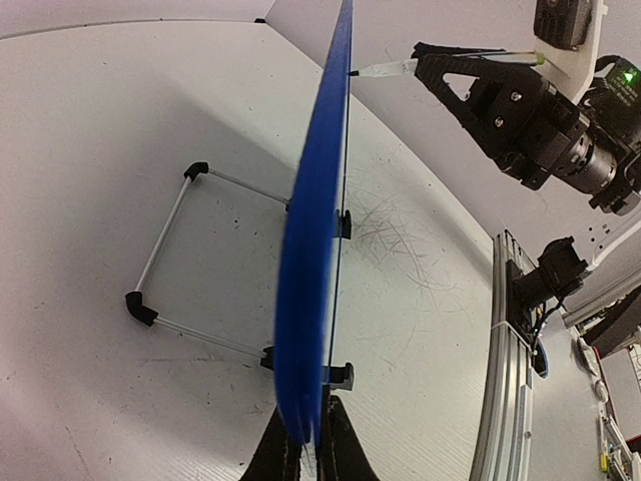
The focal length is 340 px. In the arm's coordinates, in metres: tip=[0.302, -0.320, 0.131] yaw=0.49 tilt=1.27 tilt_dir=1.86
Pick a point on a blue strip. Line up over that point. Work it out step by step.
Blue strip: at (305, 258)
Spot straight below the gripper: (198, 444)
Gap right in the picture ≈ -0.037 m (as if seen from straight overhead; perspective puts the point's pixel right of the landing spot)
Gap up in the picture ≈ 0.004 m
Picture right, in the arm's axes = (cos(yaw), sin(yaw)) = (cos(0.49), sin(0.49)) = (0.882, 0.471)
Picture up, in the arm's axes = (-sin(yaw), cos(yaw)) = (-0.471, 0.882)
Move = gap right × picture right + gap up × picture up = -0.037 × (0.882, 0.471) + 0.004 × (-0.471, 0.882) = (-0.035, -0.014) m
New position = tip + move = (0.302, -0.320) + (-0.035, -0.014) = (0.267, -0.334) m
Length of the move = √((-0.035)² + (-0.014)²) = 0.038 m
Already lined up (within 0.02 m)? 0.038 ≥ 0.02, so no
